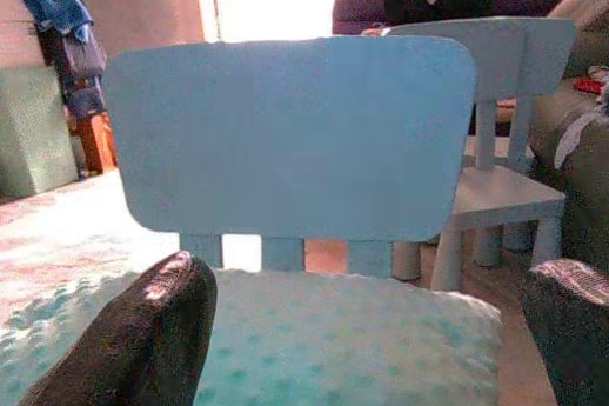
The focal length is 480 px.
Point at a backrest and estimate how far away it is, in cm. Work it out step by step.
Pixel: (286, 142)
Edges: (119, 160), (461, 155)
Apparent size = √((461 − 119)² + (160 − 155)²) = 342 px
Real size ≈ 35.6 cm
Depth = focal length × real size / apparent size = 480 × 35.6 / 342 = 50.0 cm
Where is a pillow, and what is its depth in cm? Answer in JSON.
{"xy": [346, 404], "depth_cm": 26.4}
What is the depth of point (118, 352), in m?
0.066
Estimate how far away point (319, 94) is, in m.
0.457
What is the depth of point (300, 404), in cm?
26.5
